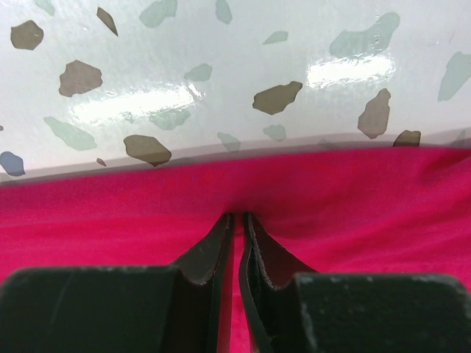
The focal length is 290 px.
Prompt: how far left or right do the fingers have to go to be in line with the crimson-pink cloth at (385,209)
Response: 0.068 meters to the right to line up with the crimson-pink cloth at (385,209).

